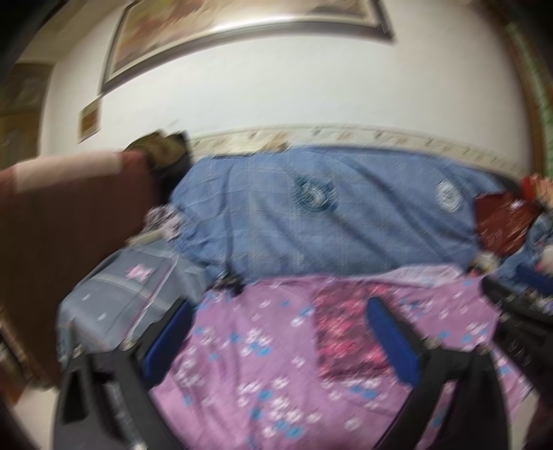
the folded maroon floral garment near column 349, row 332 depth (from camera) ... 41.4 centimeters
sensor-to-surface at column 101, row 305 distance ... 36.8 centimeters
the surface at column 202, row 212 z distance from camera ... 75.3 centimeters
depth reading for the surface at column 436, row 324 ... 40.9 centimeters
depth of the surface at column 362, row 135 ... 89.9 centimeters
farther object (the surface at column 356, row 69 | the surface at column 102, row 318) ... The surface at column 356, row 69
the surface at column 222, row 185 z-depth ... 76.0 centimeters
